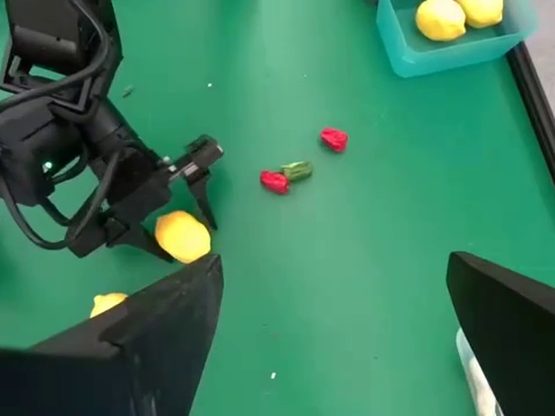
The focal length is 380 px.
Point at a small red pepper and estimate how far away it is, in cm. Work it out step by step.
Position in the image: (334, 138)
Edge pixels: (321, 133), (346, 145)
Size in pixels = √((346 − 321)² + (145 − 133)²) = 28 px
Real size ≈ 3.6 cm
Depth = focal length × real size / size in pixels = 380 × 3.6 / 28 = 48.9 cm
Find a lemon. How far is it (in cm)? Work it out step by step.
Position in the image: (434, 22)
Edge pixels: (415, 20), (464, 20)
Size in pixels = 464 − 415 = 49 px
Real size ≈ 6.4 cm
Depth = focal length × real size / size in pixels = 380 × 6.4 / 49 = 49.6 cm
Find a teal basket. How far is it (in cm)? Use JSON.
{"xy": [421, 57], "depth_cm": 48.6}
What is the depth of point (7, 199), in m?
0.300
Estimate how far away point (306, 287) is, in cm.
45.4
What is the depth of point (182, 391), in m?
0.079
